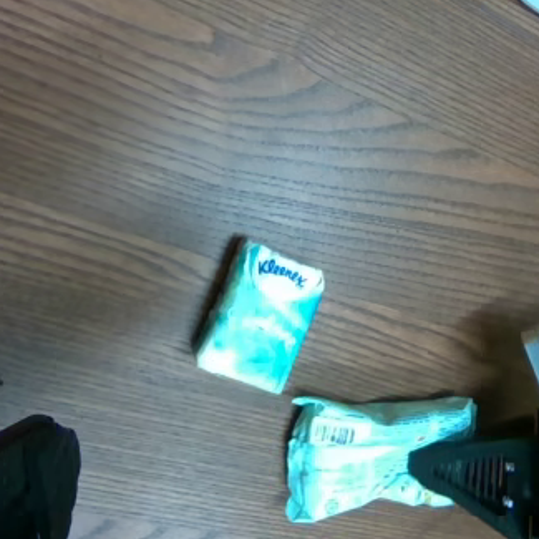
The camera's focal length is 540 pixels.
Starting from the centre of the picture, which direction leads toward the packet at 355,458, right or left?
=> right
To centre the packet at 355,458 in a zoomed-in view, which direction should the image itself be dragged, right or left?
=> left
